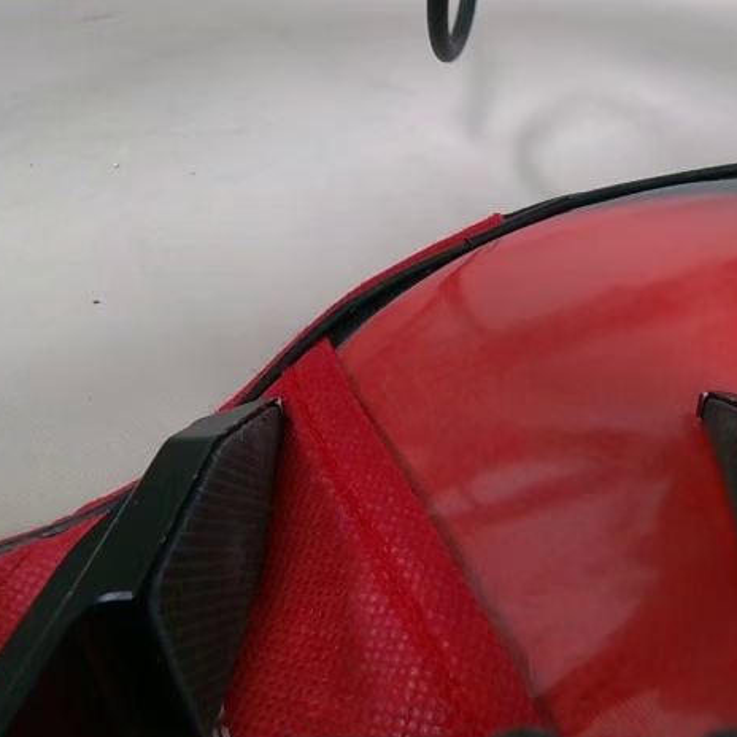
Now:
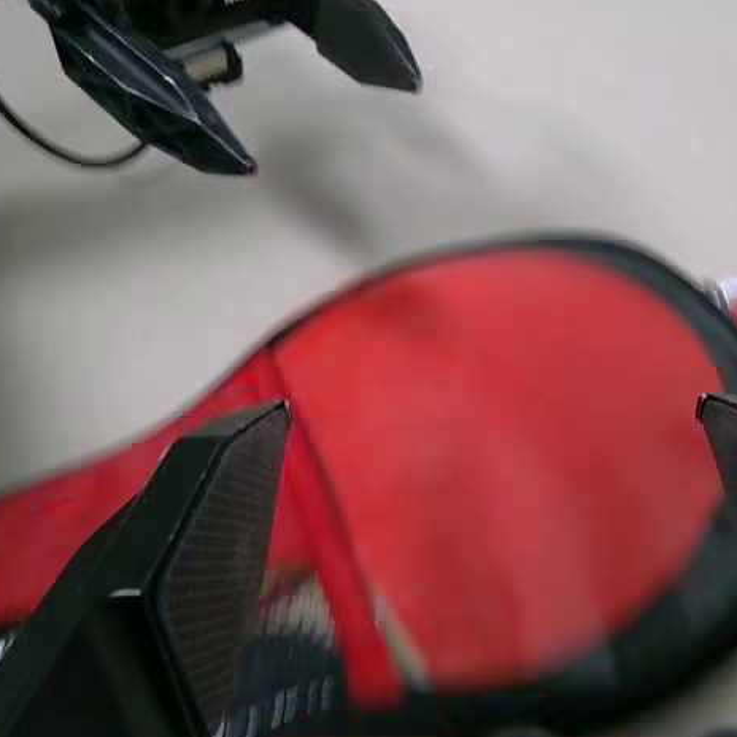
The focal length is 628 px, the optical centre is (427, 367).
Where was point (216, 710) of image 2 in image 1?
on the gripper
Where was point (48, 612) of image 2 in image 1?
on the gripper
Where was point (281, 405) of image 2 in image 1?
on the gripper
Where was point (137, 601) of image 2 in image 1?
on the gripper
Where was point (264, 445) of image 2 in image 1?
on the gripper
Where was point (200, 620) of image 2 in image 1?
on the gripper
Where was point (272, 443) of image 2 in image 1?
on the gripper
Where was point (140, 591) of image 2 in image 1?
on the gripper
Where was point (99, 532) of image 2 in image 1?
on the gripper
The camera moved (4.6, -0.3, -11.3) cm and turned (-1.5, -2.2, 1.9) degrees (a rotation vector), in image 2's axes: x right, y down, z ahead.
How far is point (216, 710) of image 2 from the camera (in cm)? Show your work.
In image 1: it moves with the camera, so can't triangulate
Depth ≈ 7.0 cm
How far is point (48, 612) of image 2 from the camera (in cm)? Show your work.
In image 1: it moves with the camera, so can't triangulate
Depth ≈ 5.6 cm
